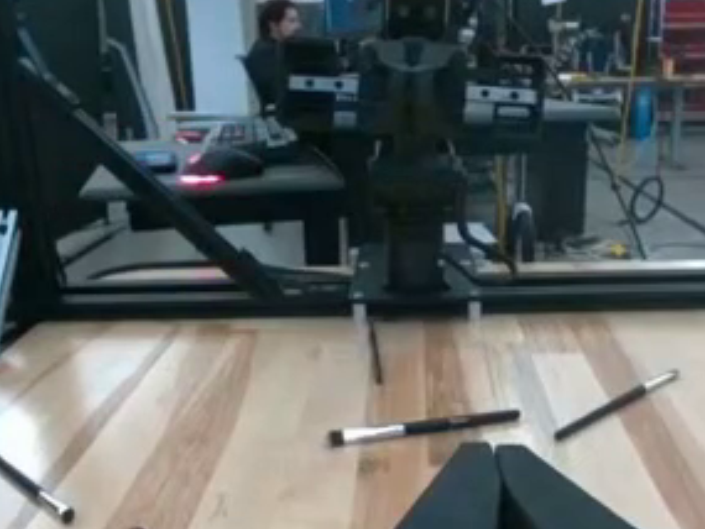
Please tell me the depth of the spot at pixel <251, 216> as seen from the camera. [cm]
Close to 111.4 cm.

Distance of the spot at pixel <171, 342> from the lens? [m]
I'd say 0.711 m.

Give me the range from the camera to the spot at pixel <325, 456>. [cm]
Approximately 49.8 cm.

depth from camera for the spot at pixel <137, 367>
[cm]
About 65.6 cm.

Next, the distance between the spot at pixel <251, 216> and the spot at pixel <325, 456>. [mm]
654 mm

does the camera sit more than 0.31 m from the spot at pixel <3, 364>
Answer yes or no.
yes

